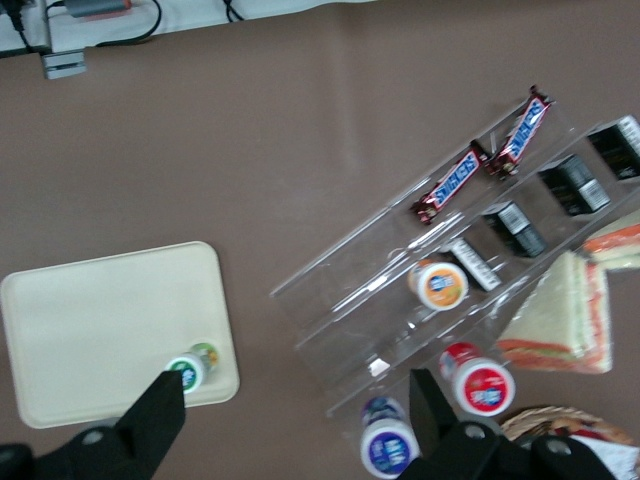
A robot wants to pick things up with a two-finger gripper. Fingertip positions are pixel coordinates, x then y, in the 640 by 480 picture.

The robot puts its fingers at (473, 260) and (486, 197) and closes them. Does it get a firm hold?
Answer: No

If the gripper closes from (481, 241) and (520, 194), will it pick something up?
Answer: Yes

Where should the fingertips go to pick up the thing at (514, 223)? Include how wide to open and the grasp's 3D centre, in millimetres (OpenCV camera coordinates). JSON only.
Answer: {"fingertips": [[491, 251], [533, 212]], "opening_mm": 74, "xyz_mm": [242, -11, 494]}

